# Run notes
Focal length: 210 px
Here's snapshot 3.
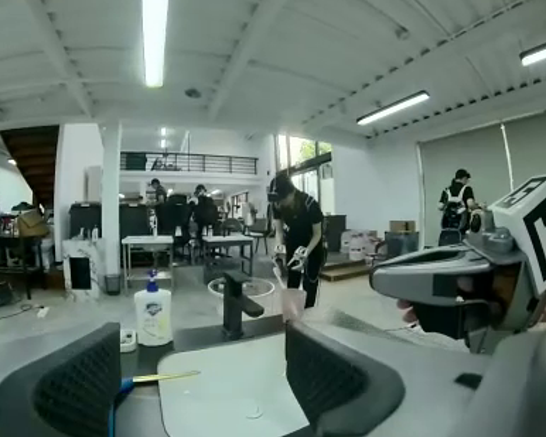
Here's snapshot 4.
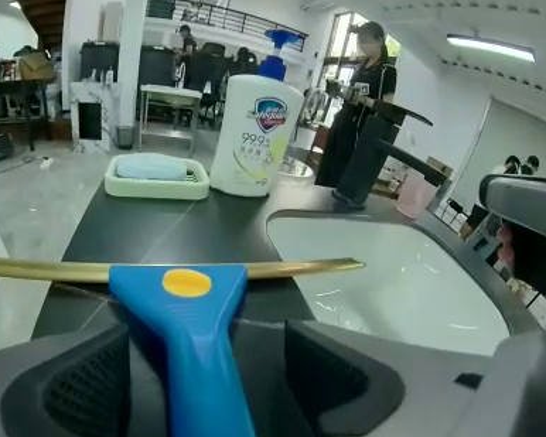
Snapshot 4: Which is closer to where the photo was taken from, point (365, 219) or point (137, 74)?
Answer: Point (365, 219)
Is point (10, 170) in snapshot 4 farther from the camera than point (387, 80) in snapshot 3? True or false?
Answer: False
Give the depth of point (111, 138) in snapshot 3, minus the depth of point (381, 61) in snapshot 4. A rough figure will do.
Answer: 1.2 m
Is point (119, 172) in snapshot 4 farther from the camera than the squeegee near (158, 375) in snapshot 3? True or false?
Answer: False
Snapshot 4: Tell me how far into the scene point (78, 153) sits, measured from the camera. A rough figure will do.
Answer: 1.8 m
